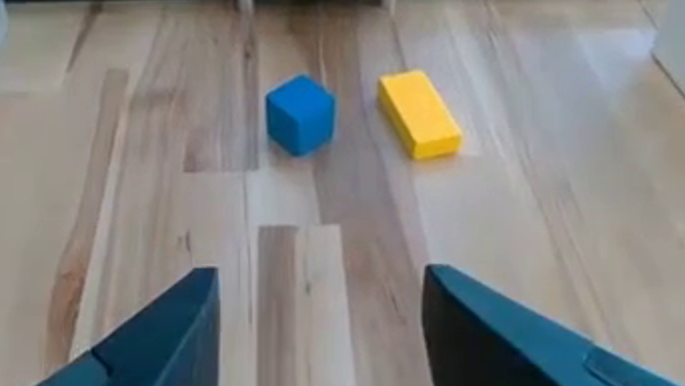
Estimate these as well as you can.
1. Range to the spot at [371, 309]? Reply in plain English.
From where the picture was taken, the spot at [371, 309] is about 32.2 centimeters away.
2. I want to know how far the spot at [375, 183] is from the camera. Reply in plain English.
Relative to the camera, the spot at [375, 183] sits at a depth of 37.6 centimeters.
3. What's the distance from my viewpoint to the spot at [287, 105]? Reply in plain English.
Looking through the camera, the spot at [287, 105] is about 37.1 centimeters away.
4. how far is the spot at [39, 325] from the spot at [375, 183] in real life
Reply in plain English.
The spot at [375, 183] and the spot at [39, 325] sit about 19.4 centimeters from each other.
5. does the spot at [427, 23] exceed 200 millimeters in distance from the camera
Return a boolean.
True
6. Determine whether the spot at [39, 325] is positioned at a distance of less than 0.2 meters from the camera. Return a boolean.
False
